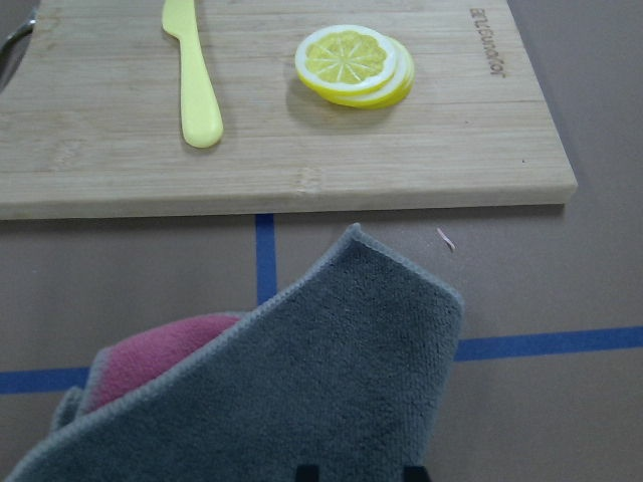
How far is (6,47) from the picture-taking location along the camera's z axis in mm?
317

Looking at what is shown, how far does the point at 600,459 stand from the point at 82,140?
29.8cm

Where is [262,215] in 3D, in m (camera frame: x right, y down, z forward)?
(-0.033, -0.013, 0.253)

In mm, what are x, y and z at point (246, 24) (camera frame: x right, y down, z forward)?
(-51, -144, 311)

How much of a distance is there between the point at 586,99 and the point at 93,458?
333mm

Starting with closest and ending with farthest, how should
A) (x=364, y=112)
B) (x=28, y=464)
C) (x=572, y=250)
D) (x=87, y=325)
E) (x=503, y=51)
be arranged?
(x=28, y=464) → (x=87, y=325) → (x=572, y=250) → (x=364, y=112) → (x=503, y=51)

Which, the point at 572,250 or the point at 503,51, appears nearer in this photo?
the point at 572,250

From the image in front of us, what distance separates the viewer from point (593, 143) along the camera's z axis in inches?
11.03

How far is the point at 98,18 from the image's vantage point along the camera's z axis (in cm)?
31.4

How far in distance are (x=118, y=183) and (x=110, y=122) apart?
4.6 cm

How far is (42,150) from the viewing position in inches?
10.08

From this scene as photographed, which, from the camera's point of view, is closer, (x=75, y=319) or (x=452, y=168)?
(x=75, y=319)

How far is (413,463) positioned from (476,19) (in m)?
0.281

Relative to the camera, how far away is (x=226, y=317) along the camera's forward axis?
21.7cm

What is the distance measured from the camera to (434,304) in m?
0.212

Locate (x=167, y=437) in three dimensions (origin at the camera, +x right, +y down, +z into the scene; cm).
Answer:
(-6.2, 7.9, 18.5)

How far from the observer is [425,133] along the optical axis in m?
0.263

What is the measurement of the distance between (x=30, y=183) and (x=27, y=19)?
0.164m

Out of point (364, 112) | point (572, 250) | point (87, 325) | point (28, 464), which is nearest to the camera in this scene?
point (28, 464)

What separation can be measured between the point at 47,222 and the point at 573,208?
286 mm

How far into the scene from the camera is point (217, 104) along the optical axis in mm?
265

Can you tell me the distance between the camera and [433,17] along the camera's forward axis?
0.316 metres

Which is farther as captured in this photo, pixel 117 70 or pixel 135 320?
pixel 117 70
